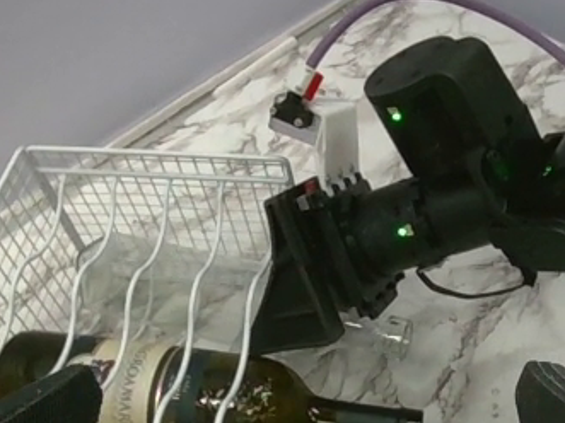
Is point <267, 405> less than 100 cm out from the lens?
Yes.
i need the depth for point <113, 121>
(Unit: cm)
78.0 cm.
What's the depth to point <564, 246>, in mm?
381 mm.
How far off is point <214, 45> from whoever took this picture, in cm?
81.8 cm.
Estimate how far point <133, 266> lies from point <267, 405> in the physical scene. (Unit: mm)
234 mm.
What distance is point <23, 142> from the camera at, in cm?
72.3 cm.
